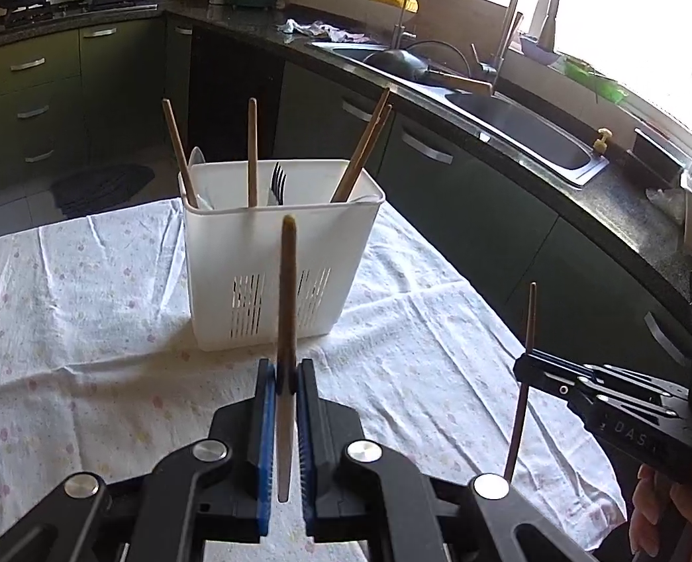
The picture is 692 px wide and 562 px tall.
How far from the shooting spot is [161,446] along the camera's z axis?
272 millimetres

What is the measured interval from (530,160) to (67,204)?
1.733 m

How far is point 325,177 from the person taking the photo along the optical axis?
32.5cm

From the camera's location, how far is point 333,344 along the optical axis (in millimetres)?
385

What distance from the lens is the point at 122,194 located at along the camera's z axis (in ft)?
5.189

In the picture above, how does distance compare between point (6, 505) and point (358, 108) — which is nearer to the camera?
point (6, 505)

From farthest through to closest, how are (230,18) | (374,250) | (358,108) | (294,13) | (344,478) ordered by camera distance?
(294,13) > (230,18) > (358,108) > (374,250) > (344,478)

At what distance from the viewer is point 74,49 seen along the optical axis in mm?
1179

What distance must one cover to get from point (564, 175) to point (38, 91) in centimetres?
181.4

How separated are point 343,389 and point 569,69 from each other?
1.166 m

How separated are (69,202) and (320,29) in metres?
1.269

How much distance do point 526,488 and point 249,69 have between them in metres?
1.255

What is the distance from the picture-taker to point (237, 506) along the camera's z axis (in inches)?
2.63

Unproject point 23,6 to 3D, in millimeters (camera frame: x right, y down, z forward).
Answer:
(-1304, -1185, 1010)

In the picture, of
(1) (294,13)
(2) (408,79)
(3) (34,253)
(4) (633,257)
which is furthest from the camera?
(1) (294,13)

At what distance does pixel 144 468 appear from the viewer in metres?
0.255

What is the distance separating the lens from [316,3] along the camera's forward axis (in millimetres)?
1498

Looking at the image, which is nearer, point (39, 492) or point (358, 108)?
point (39, 492)

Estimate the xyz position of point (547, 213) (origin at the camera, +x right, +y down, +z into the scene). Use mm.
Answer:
(363, -116, 659)

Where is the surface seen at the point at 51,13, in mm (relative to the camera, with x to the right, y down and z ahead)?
(-1226, -1185, 1134)

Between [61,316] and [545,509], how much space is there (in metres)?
0.499

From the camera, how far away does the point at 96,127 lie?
149.2cm
